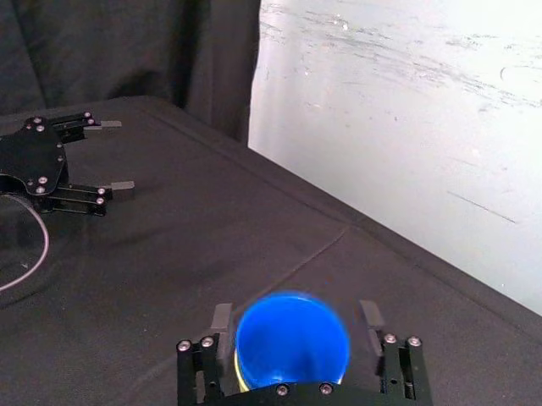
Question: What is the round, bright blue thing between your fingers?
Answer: A cup

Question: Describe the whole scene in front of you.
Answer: My gripper is at the bottom of the view, with its fingers on either side of a cup that is bright blue inside, with a bit of yellow showing at its lower left. Another black gripper with a pale cable reaches in from the left, over a surface covered in black cloth. Behind are a dark curtain and a scuffed white panel.

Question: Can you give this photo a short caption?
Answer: A robot gripper's fingers sit on either side of a cup on a black cloth, with another gripper off to the left.

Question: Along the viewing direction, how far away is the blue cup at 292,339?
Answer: 226 mm.

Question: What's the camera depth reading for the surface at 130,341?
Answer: 280 mm.

